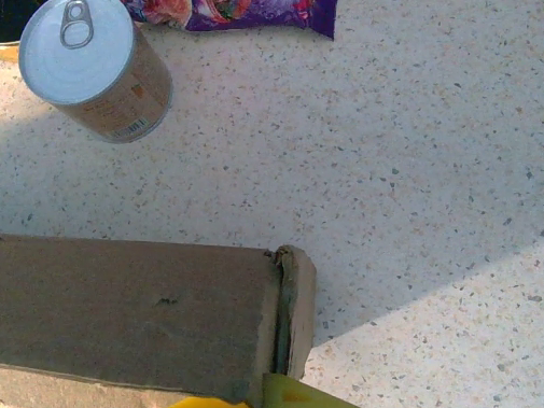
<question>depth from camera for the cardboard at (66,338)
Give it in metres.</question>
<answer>It's about 0.083 m away.</answer>
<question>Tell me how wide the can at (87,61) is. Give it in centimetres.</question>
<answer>6.7 cm wide.</answer>
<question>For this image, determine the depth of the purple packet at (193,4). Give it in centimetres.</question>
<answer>28.5 cm.</answer>
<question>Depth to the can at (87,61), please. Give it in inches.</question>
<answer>About 9.7 in.</answer>
